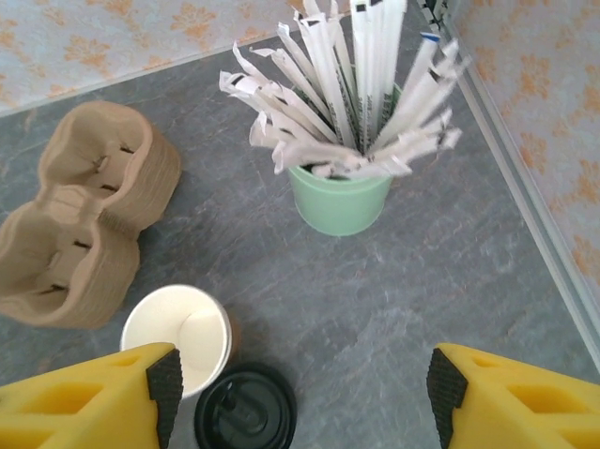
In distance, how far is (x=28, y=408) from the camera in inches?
2.49

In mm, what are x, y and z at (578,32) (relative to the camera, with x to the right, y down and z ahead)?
(264, -182, 341)

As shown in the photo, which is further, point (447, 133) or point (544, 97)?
point (544, 97)

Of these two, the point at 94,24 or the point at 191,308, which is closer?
the point at 191,308

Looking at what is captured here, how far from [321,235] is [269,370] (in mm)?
155

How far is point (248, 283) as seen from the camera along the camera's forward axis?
41.0 centimetres

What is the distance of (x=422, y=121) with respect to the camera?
23.4 centimetres

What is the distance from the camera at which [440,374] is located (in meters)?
0.085

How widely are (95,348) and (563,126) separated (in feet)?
1.860

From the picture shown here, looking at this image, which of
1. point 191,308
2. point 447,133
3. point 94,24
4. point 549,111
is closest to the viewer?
point 447,133

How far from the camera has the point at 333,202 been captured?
31.1 cm

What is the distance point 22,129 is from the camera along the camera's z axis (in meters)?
0.494

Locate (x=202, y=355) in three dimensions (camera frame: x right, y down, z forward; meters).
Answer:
(-0.099, 0.133, 0.371)

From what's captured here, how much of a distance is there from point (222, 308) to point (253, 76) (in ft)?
0.612

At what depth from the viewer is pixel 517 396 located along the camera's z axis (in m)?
0.069

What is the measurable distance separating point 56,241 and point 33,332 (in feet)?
0.434

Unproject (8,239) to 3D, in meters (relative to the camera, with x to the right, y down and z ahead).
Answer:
(-0.266, 0.014, 0.334)

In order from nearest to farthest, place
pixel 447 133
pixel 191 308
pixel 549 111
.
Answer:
pixel 447 133 → pixel 191 308 → pixel 549 111

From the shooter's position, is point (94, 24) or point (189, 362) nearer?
point (189, 362)

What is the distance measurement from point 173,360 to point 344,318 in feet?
1.048

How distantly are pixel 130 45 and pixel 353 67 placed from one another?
352 millimetres

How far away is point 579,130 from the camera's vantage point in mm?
372

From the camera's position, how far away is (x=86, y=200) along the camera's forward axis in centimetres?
33.4
